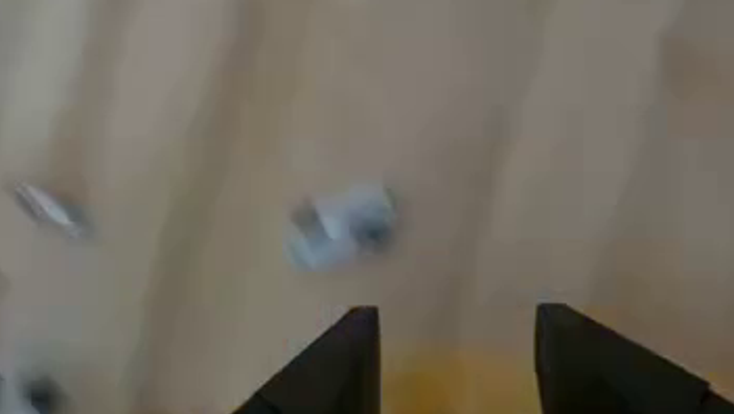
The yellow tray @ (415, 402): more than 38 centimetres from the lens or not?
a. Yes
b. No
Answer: b.
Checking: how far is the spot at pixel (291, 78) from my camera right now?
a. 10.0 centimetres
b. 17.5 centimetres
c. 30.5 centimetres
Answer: c.
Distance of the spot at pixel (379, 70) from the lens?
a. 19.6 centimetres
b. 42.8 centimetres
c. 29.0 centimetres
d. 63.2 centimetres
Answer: c.
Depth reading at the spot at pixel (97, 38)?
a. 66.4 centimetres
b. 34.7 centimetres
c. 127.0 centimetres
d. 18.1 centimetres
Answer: b.
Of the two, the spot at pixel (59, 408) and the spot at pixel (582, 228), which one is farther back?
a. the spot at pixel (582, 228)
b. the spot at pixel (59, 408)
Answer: b.
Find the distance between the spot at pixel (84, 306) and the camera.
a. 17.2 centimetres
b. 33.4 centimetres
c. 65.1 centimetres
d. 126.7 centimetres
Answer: b.
